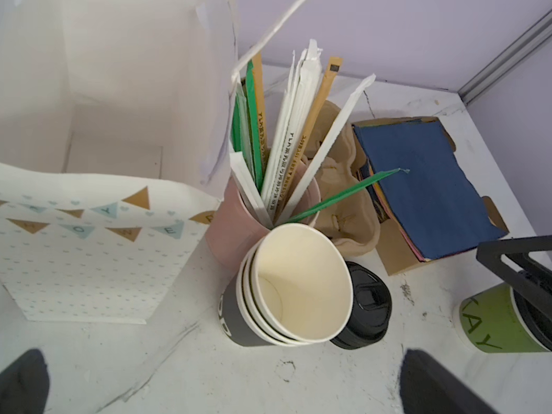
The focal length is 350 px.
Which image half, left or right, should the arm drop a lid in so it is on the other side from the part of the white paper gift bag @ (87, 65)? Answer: right
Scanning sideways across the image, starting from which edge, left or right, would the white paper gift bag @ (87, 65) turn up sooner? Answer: left
